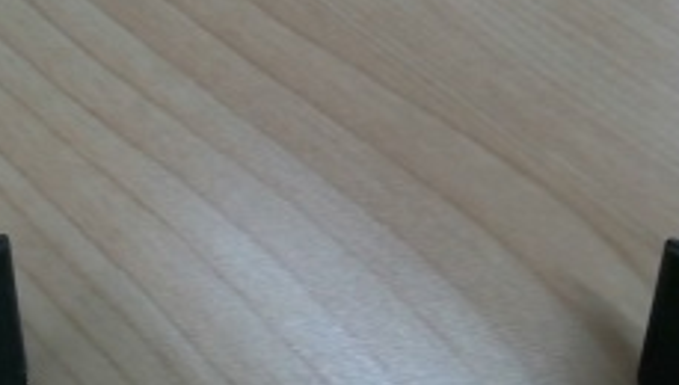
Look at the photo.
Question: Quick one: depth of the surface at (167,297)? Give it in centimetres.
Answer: Depth: 9.9 centimeters.

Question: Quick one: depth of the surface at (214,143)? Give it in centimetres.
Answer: Depth: 11.4 centimeters.

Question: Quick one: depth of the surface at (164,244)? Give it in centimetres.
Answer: Depth: 10.3 centimeters.

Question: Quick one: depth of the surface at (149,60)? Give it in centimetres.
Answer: Depth: 12.1 centimeters.

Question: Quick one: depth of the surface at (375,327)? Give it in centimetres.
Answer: Depth: 10.1 centimeters.

